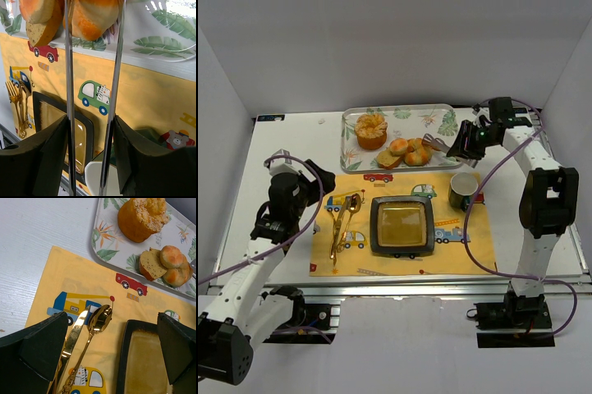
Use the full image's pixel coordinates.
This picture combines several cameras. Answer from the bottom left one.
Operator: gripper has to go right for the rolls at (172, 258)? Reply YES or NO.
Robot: YES
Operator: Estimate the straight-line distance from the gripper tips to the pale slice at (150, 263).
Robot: ~30 cm
